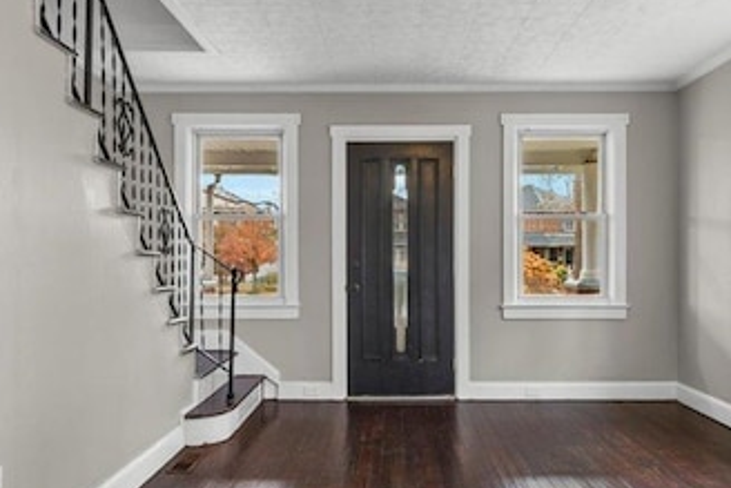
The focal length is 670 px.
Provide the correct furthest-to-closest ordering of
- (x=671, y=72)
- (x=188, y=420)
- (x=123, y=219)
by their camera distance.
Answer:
(x=671, y=72) → (x=188, y=420) → (x=123, y=219)

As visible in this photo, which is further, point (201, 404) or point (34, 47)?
point (201, 404)

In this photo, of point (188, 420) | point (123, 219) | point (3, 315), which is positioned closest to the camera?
point (3, 315)

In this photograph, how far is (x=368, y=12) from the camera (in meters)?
3.96

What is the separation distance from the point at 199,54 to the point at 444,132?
6.85ft

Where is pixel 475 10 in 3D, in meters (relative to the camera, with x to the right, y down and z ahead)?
(0.65, -1.38, 3.89)

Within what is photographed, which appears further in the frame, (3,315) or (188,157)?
(188,157)

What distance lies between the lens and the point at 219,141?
5.91 metres

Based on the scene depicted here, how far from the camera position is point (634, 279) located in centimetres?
563

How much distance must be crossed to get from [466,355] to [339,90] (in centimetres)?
252

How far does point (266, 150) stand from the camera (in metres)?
5.89

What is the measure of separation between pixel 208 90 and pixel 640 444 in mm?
4362

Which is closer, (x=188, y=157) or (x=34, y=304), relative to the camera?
(x=34, y=304)

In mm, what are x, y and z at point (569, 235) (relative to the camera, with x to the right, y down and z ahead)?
(1802, -80, 5786)

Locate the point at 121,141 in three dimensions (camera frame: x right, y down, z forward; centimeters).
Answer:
(-139, -59, 388)

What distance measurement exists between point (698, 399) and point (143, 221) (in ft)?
14.3

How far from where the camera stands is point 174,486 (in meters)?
3.66

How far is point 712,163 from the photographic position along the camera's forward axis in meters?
5.01

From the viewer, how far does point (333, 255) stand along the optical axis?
5.73m

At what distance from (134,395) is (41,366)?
100 cm

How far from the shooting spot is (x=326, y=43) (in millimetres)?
4562

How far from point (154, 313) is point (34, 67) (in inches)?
64.9

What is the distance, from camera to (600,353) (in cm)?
565
